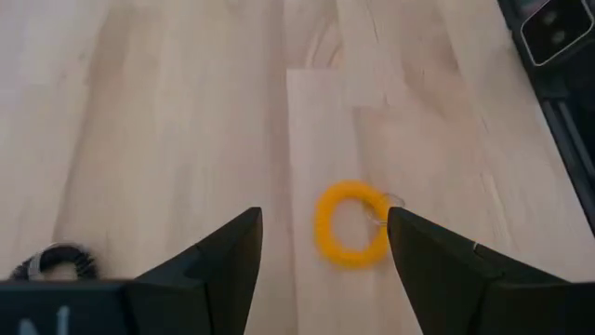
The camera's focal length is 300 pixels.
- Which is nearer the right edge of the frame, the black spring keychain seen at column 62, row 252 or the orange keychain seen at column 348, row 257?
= the orange keychain
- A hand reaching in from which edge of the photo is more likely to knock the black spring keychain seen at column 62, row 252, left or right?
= left
